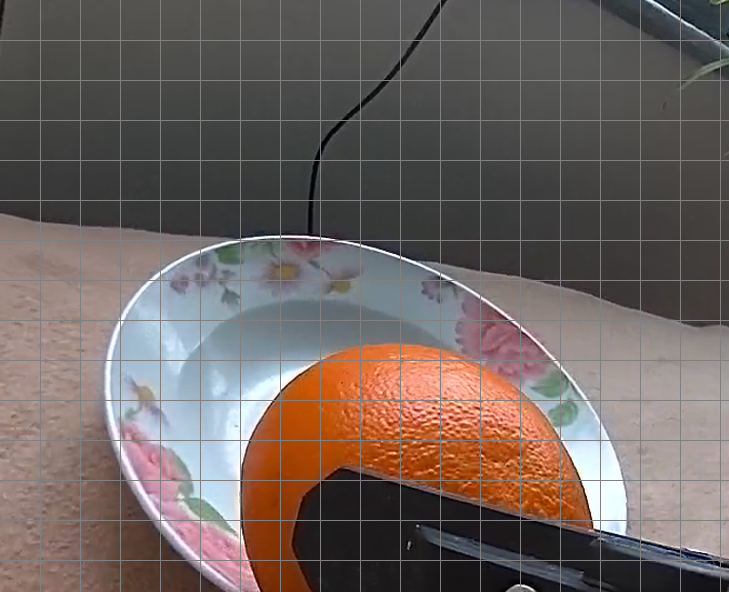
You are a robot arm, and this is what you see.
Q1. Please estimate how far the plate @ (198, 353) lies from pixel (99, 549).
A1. 7.5 centimetres

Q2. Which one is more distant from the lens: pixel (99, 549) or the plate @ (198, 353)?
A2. The plate @ (198, 353)

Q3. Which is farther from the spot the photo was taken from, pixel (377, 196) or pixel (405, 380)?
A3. Pixel (377, 196)

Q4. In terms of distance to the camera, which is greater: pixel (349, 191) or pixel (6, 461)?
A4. Pixel (349, 191)

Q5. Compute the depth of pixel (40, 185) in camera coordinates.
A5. 39.4 centimetres

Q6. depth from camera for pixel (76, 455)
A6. 18.5 centimetres

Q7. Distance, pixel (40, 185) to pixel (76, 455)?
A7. 27.2 centimetres

